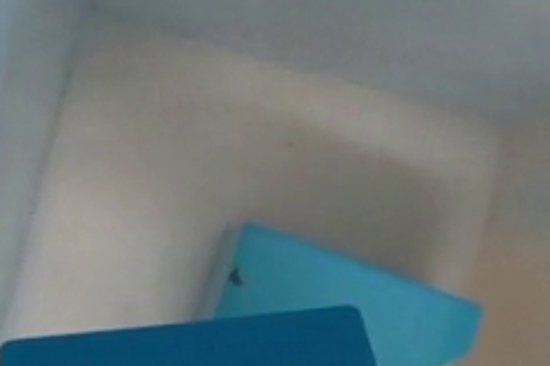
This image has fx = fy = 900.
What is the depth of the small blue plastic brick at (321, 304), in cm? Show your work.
Actual size: about 4.9 cm
Edge pixels: (216, 266), (463, 356)
Size in the image = sqrt((463 - 216)^2 + (356 - 266)^2) = 263 px
Distance from the camera = focal length * actual size / size in the image = 900 * 4.9 / 263 = 16.8 cm
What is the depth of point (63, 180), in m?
0.196
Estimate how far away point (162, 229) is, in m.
0.197
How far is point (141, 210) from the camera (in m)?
0.197
